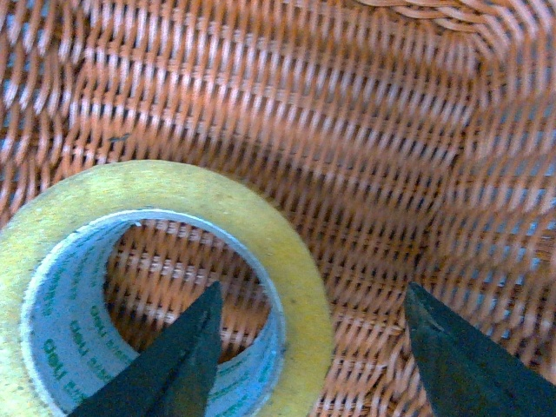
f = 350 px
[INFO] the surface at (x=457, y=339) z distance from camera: 75 mm
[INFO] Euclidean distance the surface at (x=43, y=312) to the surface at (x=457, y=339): 116 mm
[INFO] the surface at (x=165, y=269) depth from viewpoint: 154 mm
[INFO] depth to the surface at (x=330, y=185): 153 mm
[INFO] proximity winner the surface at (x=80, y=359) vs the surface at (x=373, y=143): the surface at (x=80, y=359)
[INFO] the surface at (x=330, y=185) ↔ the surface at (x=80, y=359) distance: 116 mm
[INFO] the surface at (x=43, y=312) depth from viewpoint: 106 mm
